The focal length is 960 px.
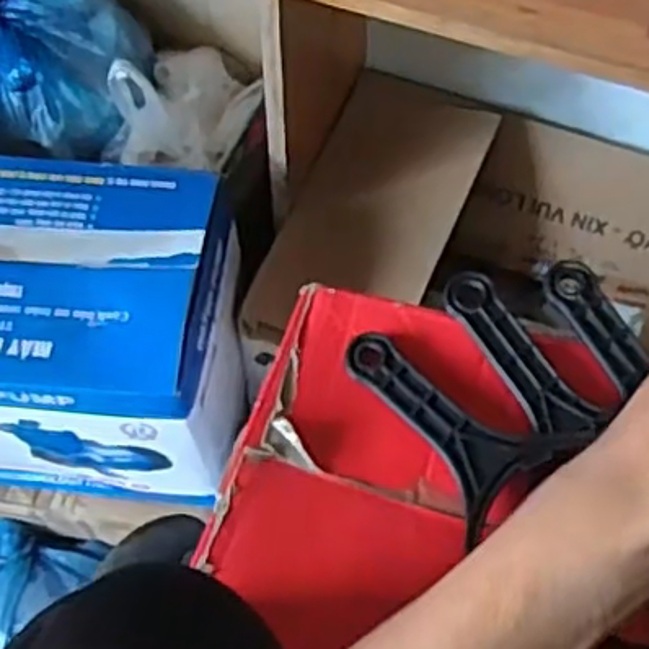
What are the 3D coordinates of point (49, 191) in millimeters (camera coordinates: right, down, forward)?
(-221, -108, 773)

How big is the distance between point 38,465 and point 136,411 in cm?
25.3

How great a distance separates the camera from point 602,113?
2.902 ft

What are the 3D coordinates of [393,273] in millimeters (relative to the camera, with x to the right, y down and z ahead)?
(59, -45, 807)

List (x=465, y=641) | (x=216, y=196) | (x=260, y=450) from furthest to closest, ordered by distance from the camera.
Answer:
1. (x=216, y=196)
2. (x=260, y=450)
3. (x=465, y=641)

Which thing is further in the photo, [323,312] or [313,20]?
[313,20]

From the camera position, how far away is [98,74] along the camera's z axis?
3.003ft

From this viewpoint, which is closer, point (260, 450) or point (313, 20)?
point (260, 450)

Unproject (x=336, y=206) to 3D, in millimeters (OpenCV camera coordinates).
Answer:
(12, -111, 886)

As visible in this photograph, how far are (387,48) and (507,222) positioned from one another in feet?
0.682

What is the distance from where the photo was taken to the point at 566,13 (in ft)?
2.029

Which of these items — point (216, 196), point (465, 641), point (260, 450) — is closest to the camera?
point (465, 641)

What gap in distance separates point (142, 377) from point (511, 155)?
427mm

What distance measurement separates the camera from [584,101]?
34.86 inches

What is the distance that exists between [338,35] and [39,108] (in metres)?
0.290

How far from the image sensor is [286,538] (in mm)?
546

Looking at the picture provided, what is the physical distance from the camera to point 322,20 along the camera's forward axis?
82.6 centimetres

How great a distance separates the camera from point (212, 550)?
1.754 ft

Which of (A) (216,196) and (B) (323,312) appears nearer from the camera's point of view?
(B) (323,312)

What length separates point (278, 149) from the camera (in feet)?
2.618

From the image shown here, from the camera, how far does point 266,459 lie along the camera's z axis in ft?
1.820

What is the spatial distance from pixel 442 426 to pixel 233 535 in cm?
13.2

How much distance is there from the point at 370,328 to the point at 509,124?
15.86 inches
